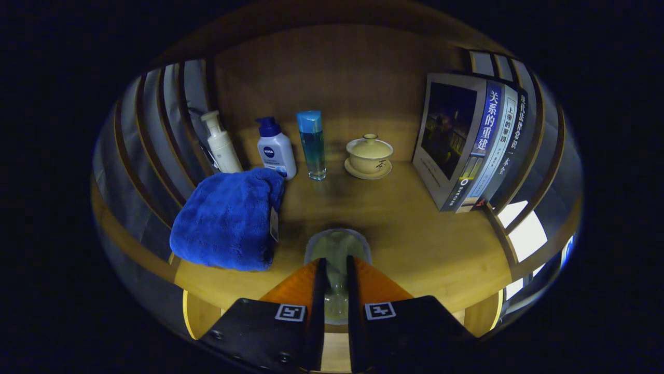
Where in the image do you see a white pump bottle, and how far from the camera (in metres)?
(220,143), 0.257 metres

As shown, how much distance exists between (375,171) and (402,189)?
2.34 inches

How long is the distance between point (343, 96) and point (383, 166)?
0.173 m

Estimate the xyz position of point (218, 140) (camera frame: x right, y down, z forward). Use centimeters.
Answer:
(-23.0, -10.9, 25.1)

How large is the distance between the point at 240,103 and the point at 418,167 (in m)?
0.410

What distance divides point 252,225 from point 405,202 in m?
0.215

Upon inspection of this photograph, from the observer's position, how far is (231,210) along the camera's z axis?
17.2cm

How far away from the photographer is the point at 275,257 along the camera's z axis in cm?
17.9

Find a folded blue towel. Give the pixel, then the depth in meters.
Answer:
(228,221), 0.162 meters

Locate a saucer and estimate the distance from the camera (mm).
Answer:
(364,176), 287 mm

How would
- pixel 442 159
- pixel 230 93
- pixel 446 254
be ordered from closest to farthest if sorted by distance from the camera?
pixel 446 254
pixel 442 159
pixel 230 93

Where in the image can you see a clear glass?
[337, 249]

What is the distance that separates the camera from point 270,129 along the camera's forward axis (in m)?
0.248

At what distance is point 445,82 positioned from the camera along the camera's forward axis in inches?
5.89

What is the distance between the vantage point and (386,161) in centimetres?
29.7

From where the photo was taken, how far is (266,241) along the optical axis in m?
0.171

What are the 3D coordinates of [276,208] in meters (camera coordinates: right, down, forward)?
(-0.087, 0.031, 0.230)

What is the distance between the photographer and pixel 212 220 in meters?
0.159

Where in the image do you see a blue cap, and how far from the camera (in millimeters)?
[269,129], 248 millimeters

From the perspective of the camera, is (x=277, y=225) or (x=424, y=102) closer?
(x=277, y=225)

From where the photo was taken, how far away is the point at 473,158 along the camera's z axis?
0.147 meters

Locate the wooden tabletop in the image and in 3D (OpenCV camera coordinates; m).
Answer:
(415, 228), at (0.106, 0.061, 0.202)

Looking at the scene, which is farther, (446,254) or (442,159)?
(442,159)
